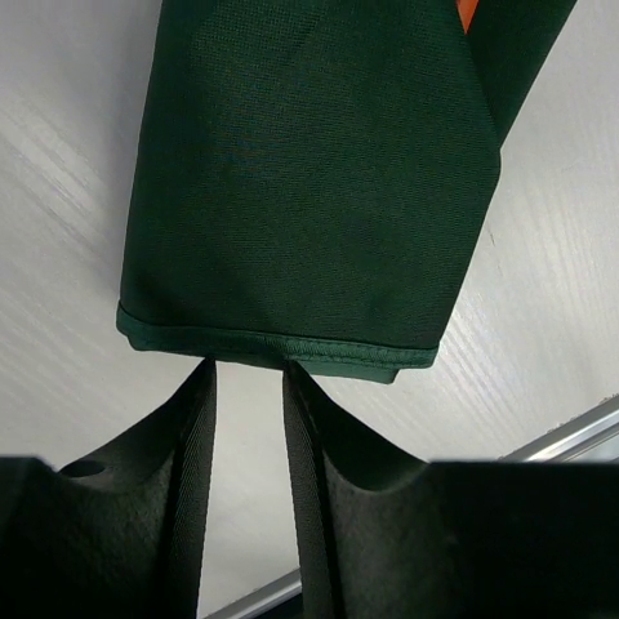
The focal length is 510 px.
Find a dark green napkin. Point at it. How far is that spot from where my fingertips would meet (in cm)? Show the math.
Where the fingertips would meet: at (247, 374), depth ≈ 14.9 cm
Dark green napkin: at (323, 136), depth ≈ 12.0 cm
Ahead = object depth − fingertip depth = 12.0 − 14.9 = -2.9 cm
Right of the fingertips ≈ 1.9 cm
Down from the fingertips ≈ -6.0 cm
Total distance = √(ahead² + right² + down²) = √((-2.9)² + 1.9² + (-6.0)²) = 6.9 cm
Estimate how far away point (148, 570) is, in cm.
6.1
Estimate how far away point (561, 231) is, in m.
0.173
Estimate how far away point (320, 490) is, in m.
0.074
